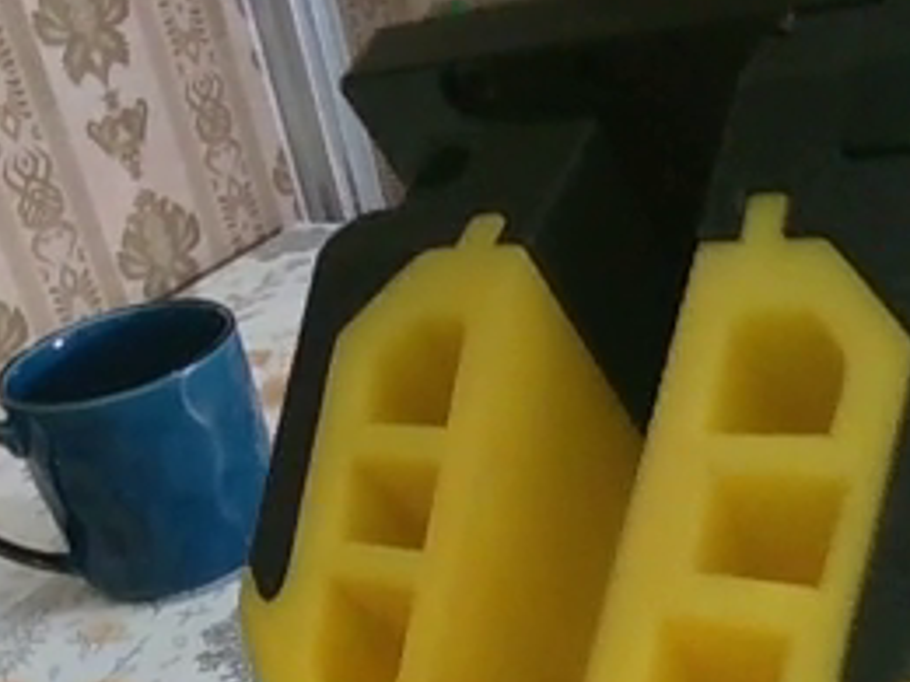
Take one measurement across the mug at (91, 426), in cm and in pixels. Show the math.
Real size ≈ 11.1 cm
Edge pixels: (60, 332), (150, 600)
Apparent size = √((150 - 60)² + (600 - 332)²) = 283 px
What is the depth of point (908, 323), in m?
0.095
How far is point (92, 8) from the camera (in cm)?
75.2
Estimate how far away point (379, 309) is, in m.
0.125
